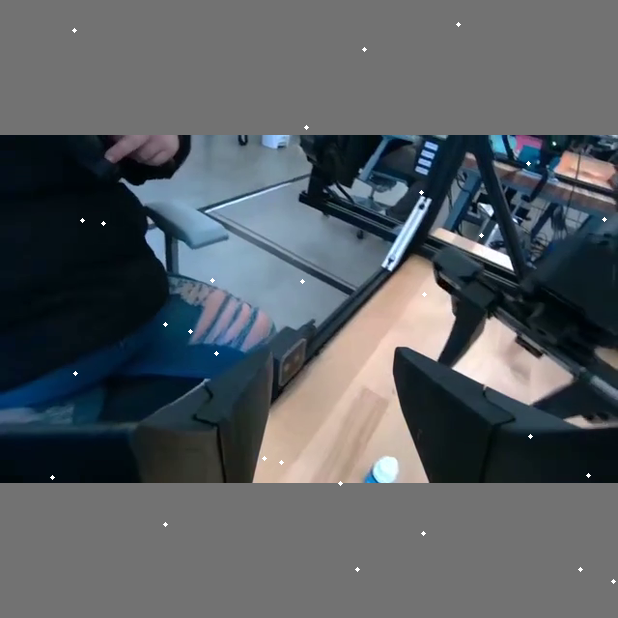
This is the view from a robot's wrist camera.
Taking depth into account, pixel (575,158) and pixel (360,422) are 240 centimetres apart.
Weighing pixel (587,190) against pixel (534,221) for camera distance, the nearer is pixel (587,190).
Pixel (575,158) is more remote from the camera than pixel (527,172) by 39 centimetres.
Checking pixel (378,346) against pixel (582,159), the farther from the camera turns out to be pixel (582,159).
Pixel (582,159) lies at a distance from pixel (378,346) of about 236 centimetres.
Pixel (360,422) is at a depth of 32 centimetres.
